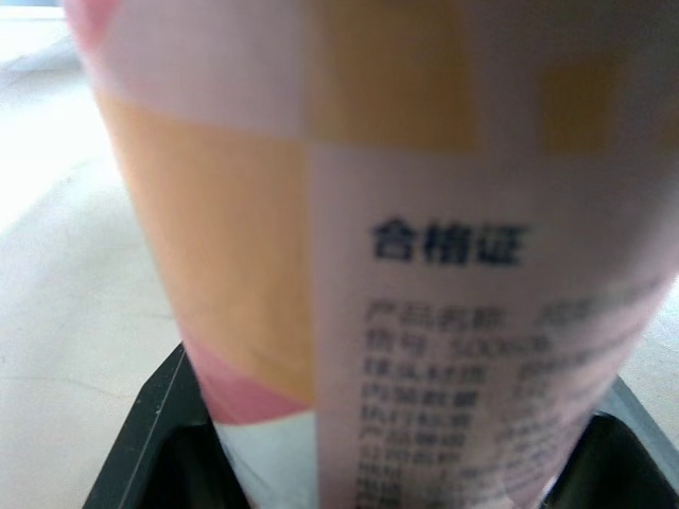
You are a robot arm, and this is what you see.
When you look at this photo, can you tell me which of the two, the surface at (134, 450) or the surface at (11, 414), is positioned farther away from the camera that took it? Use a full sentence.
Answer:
As for the surface at (134, 450) and the surface at (11, 414), the farther away is the surface at (11, 414).
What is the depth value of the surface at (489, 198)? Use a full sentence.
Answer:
From where the picture was taken, the surface at (489, 198) is about 4.9 centimetres away.
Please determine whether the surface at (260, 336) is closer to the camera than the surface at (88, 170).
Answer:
yes
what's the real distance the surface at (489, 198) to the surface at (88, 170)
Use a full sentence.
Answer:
The distance of the surface at (489, 198) from the surface at (88, 170) is about 20.8 centimetres.
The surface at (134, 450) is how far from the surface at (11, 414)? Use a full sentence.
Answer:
A string stretched from the surface at (11, 414) to the surface at (134, 450) would measure 6.8 centimetres.
